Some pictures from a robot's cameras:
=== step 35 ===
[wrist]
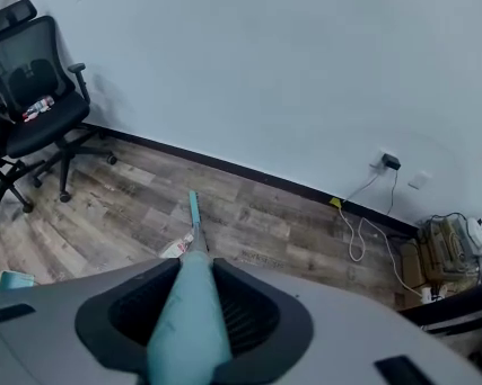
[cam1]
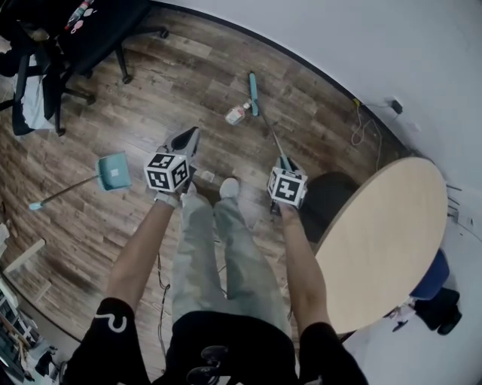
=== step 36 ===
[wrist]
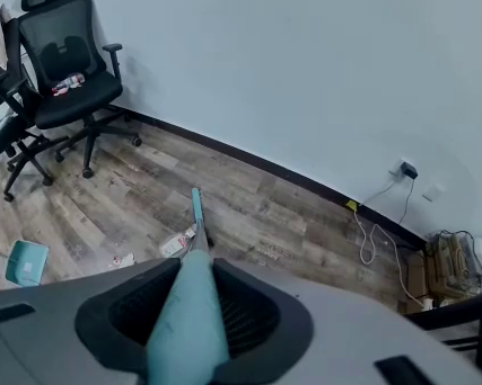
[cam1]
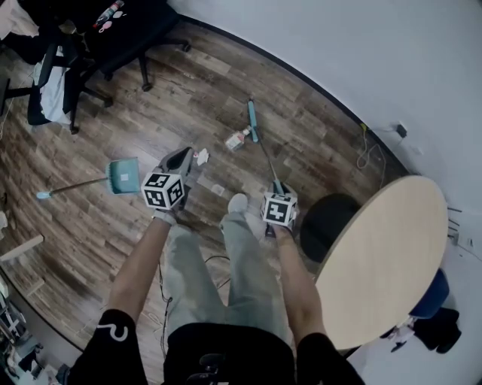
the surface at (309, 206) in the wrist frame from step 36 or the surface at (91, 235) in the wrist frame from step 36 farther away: The surface at (309, 206) in the wrist frame from step 36.
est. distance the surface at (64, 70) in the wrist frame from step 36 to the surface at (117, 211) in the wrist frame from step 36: 99.1cm.
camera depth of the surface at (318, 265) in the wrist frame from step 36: 78.2cm.
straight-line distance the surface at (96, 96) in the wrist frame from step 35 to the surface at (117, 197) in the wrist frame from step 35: 74.7cm.
